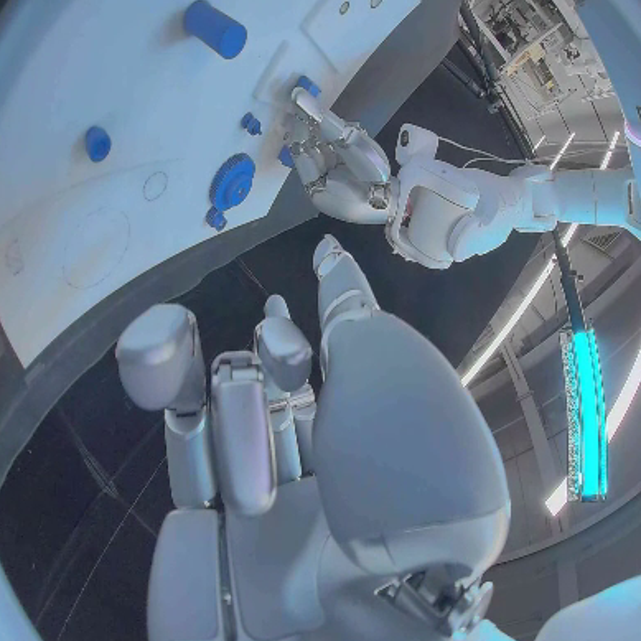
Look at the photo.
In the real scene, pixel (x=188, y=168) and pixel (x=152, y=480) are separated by 27.9in, point to point.
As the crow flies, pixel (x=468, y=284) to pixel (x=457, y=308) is 5.2in.
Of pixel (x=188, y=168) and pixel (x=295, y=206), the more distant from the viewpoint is pixel (x=295, y=206).
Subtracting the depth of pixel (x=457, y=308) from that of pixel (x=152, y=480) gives -23.5in.
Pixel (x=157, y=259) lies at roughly 8.2in from the camera.
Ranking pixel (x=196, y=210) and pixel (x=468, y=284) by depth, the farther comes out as pixel (x=468, y=284).
